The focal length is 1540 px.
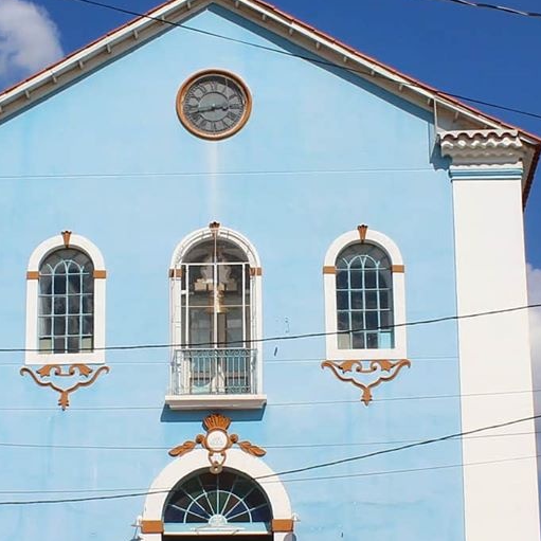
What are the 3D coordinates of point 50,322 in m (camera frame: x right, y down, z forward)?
(-3.54, 0.83, 24.67)

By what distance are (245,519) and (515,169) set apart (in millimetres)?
7007

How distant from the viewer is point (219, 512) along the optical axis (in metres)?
23.9

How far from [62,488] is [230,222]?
5.02m

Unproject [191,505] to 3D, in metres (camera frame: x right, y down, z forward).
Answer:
(-1.25, 3.69, 23.96)

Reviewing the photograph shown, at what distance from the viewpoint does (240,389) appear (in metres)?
24.1

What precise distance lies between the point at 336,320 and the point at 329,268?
836mm

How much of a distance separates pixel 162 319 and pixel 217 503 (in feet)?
9.96

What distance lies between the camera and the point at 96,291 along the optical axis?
24518 mm

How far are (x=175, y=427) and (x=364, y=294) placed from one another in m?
3.69

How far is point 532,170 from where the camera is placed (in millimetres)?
25633

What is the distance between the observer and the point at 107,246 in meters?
24.8

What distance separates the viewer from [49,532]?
927 inches

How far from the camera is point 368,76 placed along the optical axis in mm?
25384

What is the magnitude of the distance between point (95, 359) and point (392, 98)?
6421 mm

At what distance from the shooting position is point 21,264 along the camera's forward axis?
2464 cm

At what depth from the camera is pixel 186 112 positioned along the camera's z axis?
25.4 meters

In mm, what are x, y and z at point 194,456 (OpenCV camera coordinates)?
(-1184, 2894, 23769)
